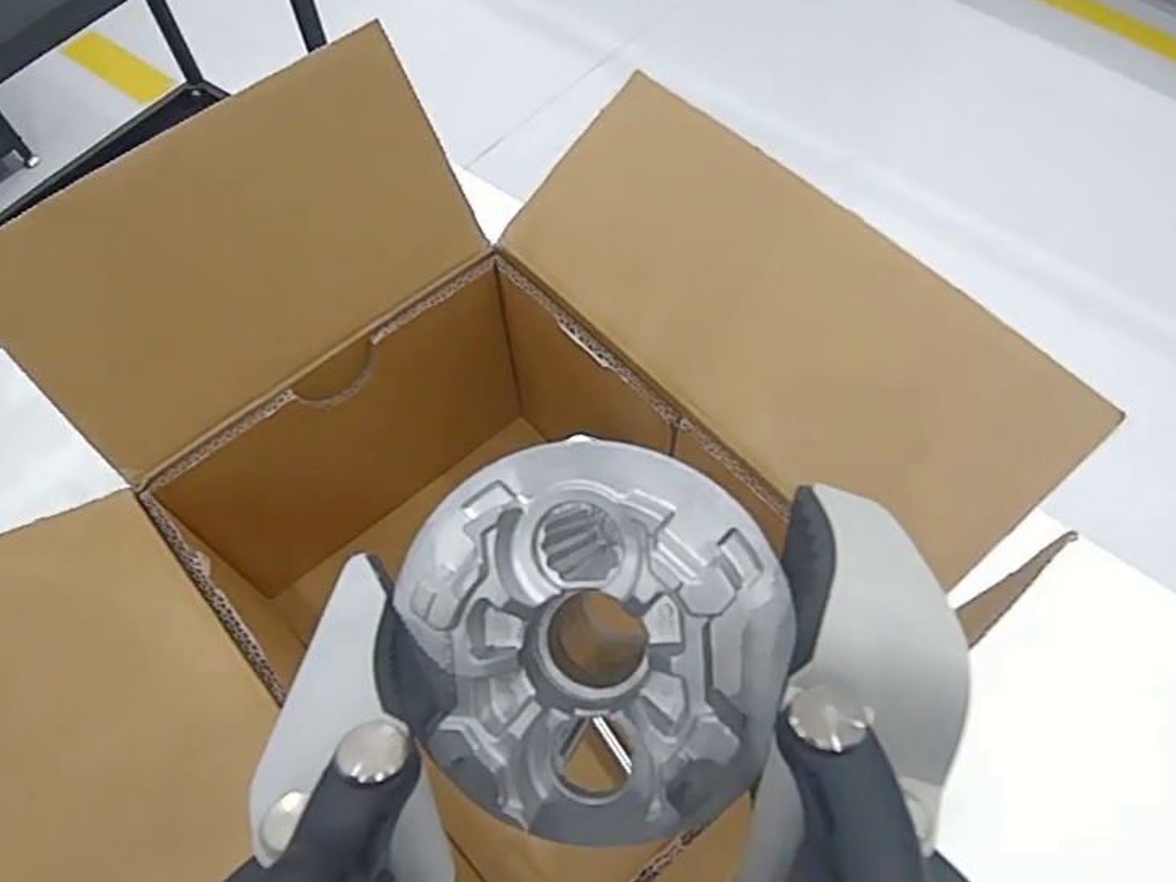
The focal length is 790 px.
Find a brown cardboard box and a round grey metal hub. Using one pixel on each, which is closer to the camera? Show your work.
Brown cardboard box: pixel (275, 312), depth ≈ 38.9 cm
Round grey metal hub: pixel (625, 567), depth ≈ 11.0 cm
Compare the depths: 11.0 < 38.9
Closer: round grey metal hub
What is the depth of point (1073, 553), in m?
0.522
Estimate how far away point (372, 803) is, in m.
0.083
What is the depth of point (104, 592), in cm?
34.1
